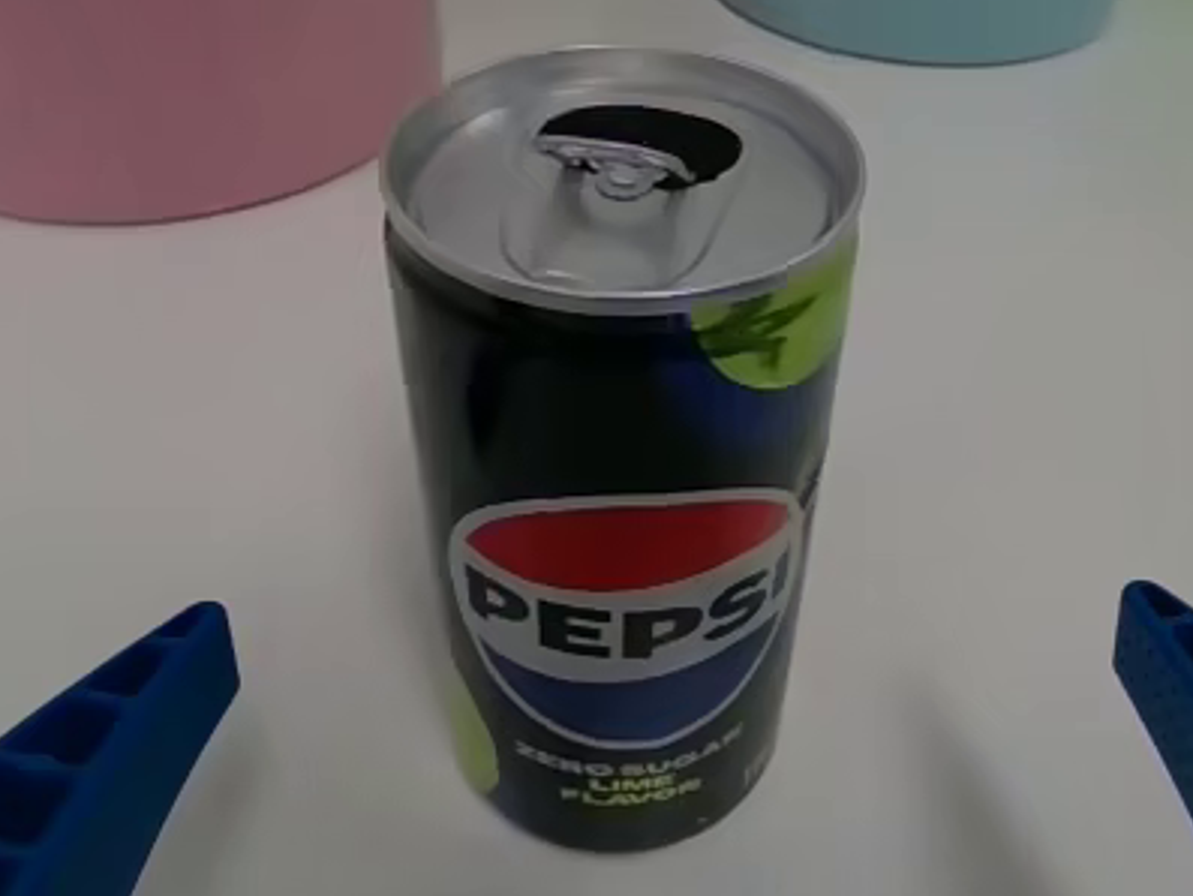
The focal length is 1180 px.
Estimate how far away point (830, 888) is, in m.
0.163
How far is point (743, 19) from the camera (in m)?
0.399
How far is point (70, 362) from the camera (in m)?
0.250
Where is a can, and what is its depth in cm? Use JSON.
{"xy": [623, 338], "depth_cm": 11.0}
